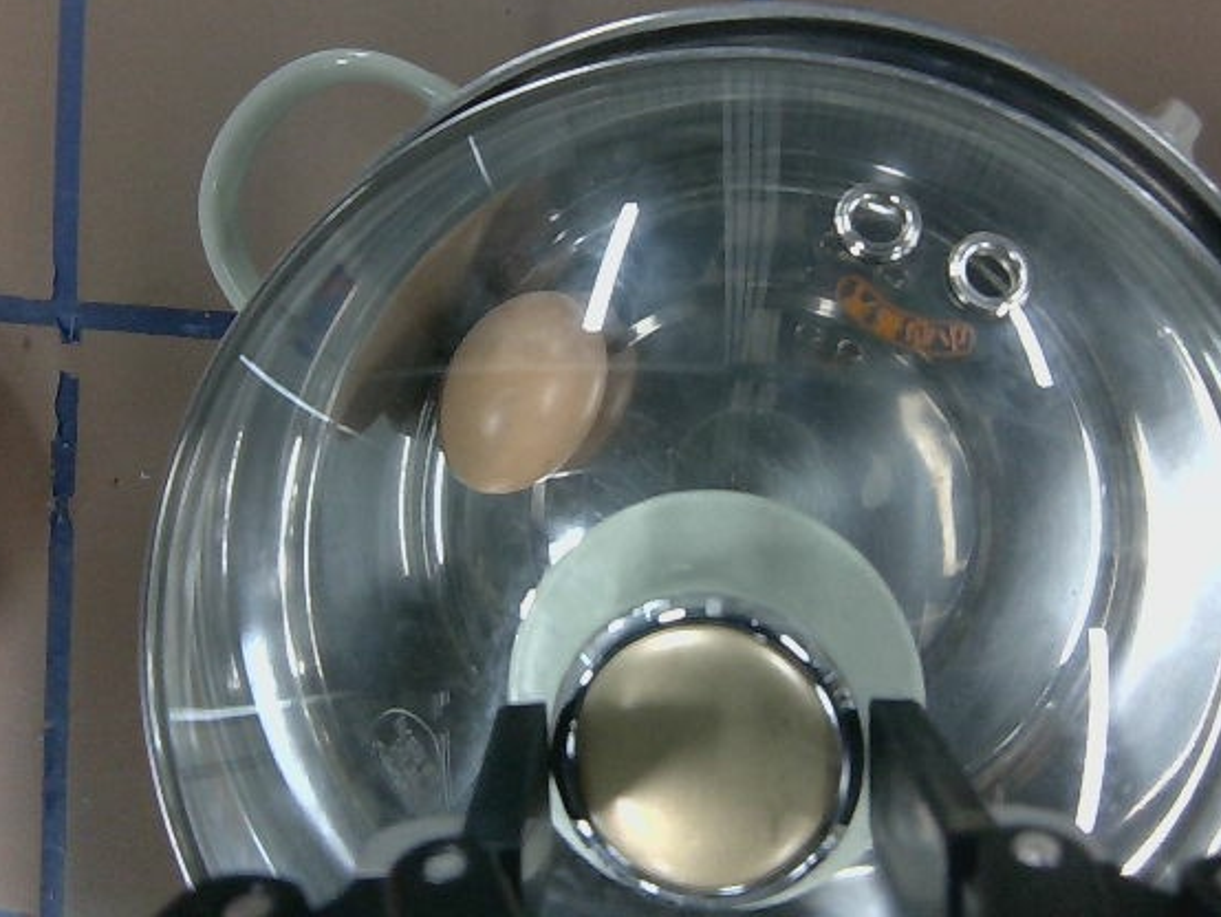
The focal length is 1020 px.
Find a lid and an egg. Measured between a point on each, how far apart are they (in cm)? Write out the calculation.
Lid: pixel (854, 272), depth ≈ 26.3 cm
Egg: pixel (525, 378), depth ≈ 26.9 cm
Offset across the image ≈ 9.0 cm
Depth offset = 26.9 − 26.3 = 0.6 cm
Total distance = √(offset across the image² + depth offset²) = √(9.0² + 0.6²) = 9.0 cm
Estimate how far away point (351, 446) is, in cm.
23.7
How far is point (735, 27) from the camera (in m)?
0.195
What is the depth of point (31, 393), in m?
0.371
